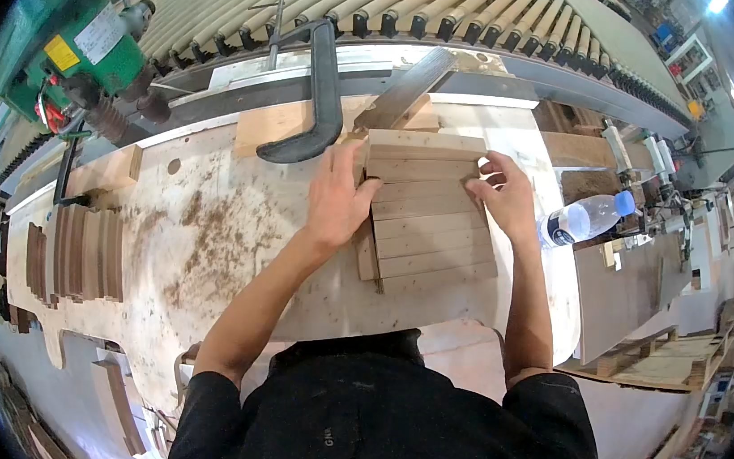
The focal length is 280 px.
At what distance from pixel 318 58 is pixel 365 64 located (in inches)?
3.77

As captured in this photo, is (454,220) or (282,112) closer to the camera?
(454,220)

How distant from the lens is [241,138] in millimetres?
445

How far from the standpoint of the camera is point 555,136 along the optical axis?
803 millimetres

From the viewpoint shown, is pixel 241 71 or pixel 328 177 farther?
pixel 241 71

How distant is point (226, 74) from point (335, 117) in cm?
37.1

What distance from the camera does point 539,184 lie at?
481 mm

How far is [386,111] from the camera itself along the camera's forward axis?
438 mm

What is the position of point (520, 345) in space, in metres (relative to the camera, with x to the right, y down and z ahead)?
(0.227, 0.174, 0.337)

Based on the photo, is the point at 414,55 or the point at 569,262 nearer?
the point at 569,262

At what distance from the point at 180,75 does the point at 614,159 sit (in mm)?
1871

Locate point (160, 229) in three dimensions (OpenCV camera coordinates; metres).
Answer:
(-0.398, 0.002, 0.421)

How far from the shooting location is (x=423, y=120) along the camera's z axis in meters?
0.455

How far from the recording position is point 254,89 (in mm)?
455

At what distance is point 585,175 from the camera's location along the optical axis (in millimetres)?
1030

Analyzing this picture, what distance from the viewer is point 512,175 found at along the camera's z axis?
335 mm

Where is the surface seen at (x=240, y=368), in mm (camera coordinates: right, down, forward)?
(-170, 185, 306)

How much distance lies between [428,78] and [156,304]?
2.254 feet

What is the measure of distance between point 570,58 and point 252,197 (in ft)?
4.953

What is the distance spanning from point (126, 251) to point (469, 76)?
2.633ft

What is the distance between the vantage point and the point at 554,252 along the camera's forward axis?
1.480 ft

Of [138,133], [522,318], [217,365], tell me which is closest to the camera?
[217,365]

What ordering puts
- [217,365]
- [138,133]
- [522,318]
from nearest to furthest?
[217,365] → [522,318] → [138,133]
